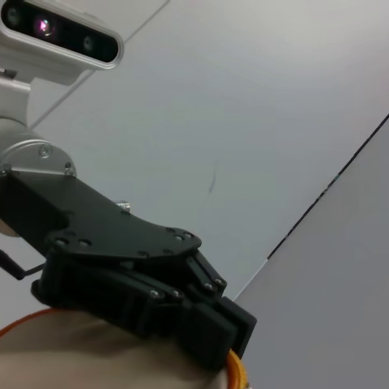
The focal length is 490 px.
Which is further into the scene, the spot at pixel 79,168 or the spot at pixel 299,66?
My answer is the spot at pixel 299,66.
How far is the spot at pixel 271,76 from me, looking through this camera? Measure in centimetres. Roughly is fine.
Roughly 78 cm.
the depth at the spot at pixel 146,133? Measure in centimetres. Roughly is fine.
Close to 69 cm.
